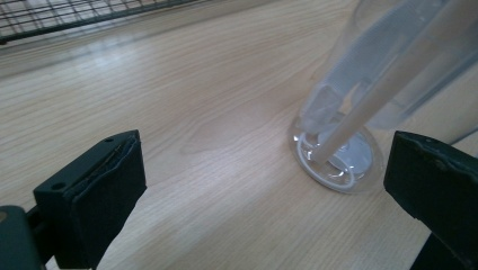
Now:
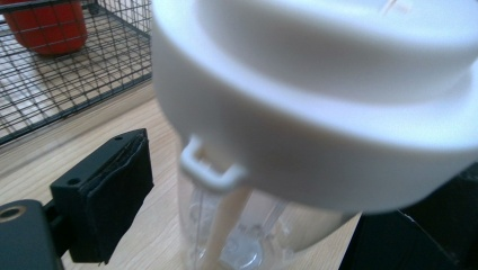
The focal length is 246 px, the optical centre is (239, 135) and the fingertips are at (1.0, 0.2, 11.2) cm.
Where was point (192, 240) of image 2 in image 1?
[303, 131]
